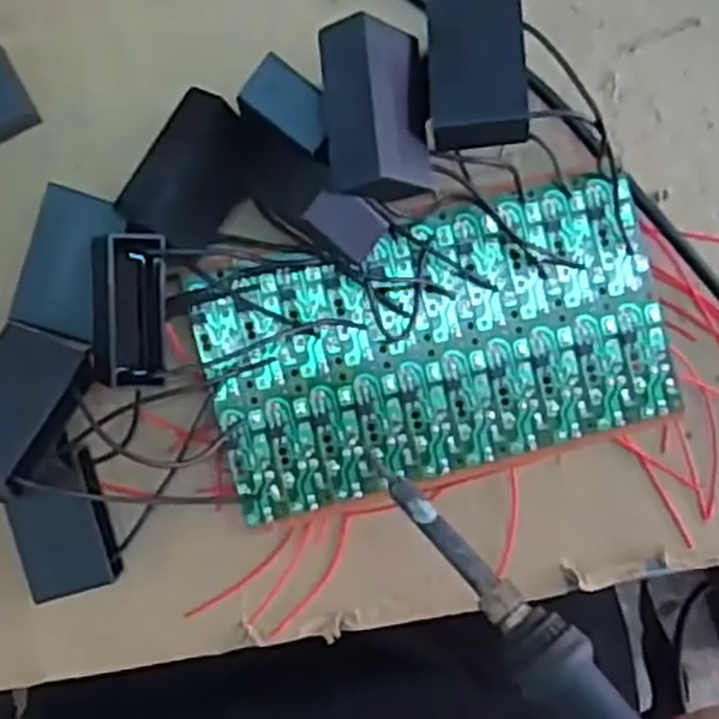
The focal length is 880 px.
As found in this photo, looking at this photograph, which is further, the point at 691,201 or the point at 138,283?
the point at 691,201

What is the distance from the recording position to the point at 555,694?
242mm

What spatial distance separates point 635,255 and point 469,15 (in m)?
0.10

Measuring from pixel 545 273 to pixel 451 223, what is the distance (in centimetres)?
3.7

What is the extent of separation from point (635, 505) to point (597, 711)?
0.10m

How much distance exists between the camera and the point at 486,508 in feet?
1.06

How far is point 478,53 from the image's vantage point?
26.7 centimetres

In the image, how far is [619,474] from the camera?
1.067ft

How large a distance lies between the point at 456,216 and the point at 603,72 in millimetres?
76

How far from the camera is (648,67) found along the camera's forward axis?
0.32 m

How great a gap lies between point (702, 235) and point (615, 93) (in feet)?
0.20

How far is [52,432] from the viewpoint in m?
0.27

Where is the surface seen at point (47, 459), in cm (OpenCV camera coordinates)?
(-9.8, 3.1, 27.4)

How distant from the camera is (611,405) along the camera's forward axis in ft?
1.01

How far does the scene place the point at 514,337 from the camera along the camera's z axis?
309 mm

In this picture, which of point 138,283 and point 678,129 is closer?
point 138,283

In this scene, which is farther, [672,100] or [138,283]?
[672,100]

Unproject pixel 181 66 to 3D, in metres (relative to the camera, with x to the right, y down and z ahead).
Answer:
(-0.061, -0.101, 0.304)

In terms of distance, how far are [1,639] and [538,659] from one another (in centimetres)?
19.8

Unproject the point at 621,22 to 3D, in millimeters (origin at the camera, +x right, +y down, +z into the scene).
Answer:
(93, -120, 318)

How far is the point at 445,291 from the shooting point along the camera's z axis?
30.7 centimetres
